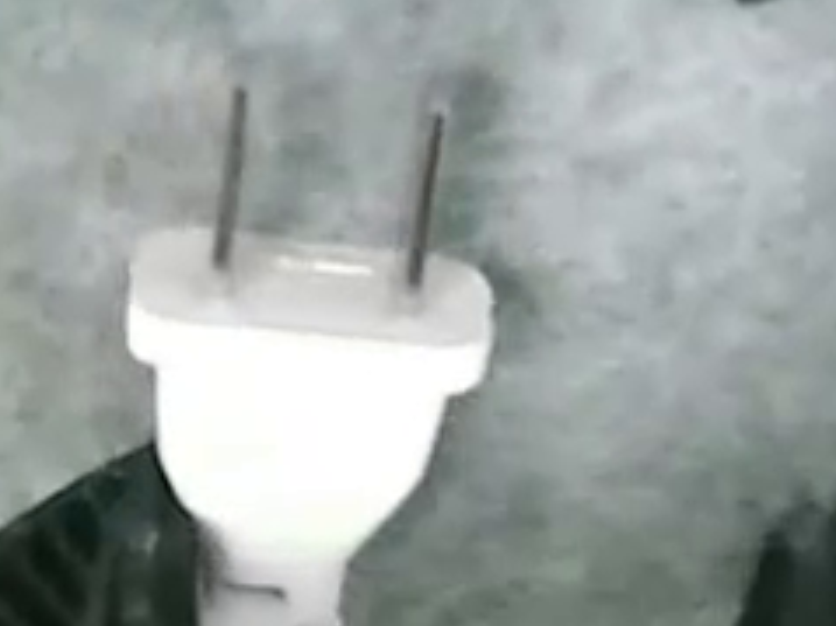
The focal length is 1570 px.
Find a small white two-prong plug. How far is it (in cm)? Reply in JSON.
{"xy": [306, 372], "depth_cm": 10.6}
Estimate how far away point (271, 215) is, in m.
0.116
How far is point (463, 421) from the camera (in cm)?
12.4
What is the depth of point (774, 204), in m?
0.117
